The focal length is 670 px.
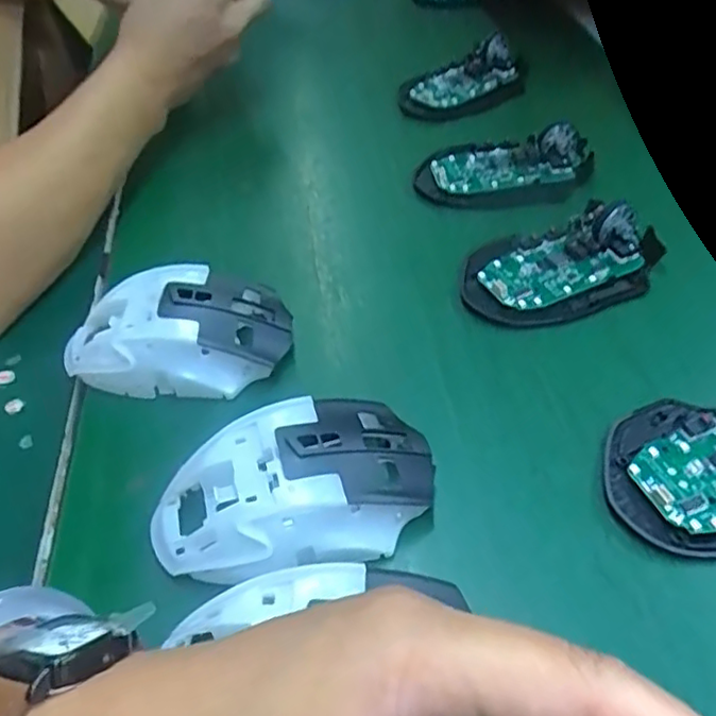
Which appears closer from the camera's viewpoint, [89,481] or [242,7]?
[89,481]

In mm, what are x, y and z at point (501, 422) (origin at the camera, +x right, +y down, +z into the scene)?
(67, 30, 311)

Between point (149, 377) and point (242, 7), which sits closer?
point (149, 377)

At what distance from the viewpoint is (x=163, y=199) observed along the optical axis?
0.482 m

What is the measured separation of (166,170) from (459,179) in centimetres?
21.0

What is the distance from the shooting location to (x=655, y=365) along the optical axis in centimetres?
33.1

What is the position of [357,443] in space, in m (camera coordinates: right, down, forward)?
(0.000, 0.035, 0.274)

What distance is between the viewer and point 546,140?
43.8 centimetres

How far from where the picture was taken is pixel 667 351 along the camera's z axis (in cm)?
33.7

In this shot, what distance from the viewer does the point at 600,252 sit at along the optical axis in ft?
1.232

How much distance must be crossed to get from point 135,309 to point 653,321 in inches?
10.51

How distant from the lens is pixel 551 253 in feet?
1.240

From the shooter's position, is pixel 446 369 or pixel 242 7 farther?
pixel 242 7

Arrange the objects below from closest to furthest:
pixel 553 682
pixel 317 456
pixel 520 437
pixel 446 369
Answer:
pixel 553 682, pixel 317 456, pixel 520 437, pixel 446 369

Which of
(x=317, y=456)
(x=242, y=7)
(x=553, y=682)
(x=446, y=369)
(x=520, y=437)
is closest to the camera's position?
(x=553, y=682)

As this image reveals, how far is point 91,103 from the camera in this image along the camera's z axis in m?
0.413

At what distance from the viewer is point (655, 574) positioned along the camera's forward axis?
0.260 m

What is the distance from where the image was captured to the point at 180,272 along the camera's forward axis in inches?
13.62

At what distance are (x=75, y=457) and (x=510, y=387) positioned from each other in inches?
8.37

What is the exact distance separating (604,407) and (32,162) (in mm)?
334

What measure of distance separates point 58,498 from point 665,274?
13.15 inches

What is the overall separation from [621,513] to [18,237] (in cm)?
32.7

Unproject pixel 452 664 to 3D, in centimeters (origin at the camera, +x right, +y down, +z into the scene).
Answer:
(1.8, 5.9, 12.8)
